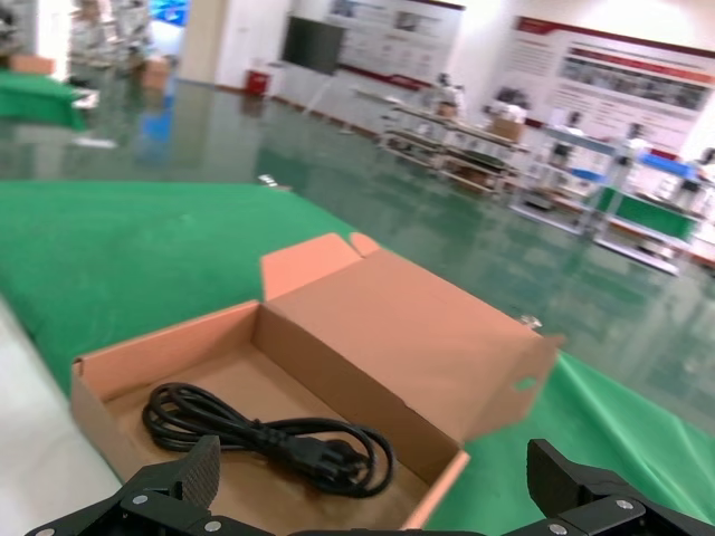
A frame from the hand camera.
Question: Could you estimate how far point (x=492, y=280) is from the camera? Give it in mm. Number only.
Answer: 2803

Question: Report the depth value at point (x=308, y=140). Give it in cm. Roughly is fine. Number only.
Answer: 479

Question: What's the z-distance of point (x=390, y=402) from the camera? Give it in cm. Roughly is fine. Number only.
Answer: 38

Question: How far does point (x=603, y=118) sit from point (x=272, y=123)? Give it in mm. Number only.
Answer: 3593

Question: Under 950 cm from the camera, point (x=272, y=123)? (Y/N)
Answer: Y

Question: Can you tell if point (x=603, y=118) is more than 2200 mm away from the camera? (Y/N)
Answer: Y

